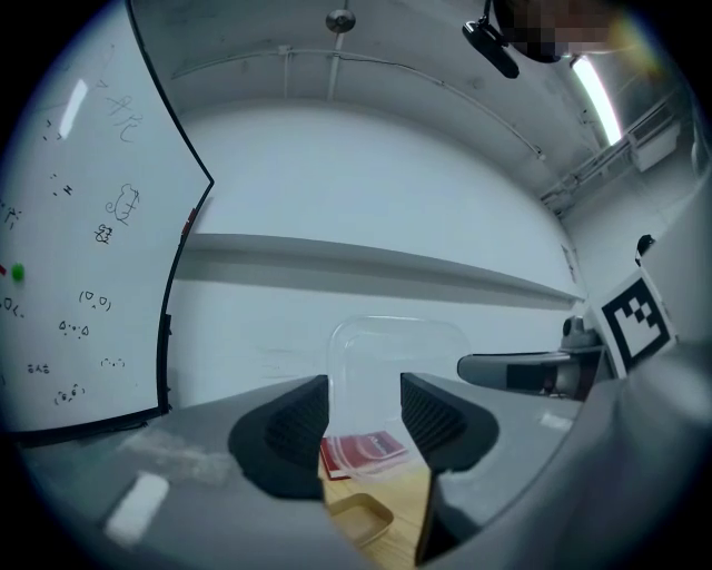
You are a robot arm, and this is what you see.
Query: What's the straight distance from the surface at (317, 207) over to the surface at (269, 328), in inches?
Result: Approx. 20.5 in
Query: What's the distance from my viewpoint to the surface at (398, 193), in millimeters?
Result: Approx. 745 mm
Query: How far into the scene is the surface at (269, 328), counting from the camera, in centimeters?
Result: Approx. 60.6 cm
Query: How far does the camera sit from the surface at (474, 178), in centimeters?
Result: Approx. 102.2 cm
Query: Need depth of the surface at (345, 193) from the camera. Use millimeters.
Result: Approx. 672 mm
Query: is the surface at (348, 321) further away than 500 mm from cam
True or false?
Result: True
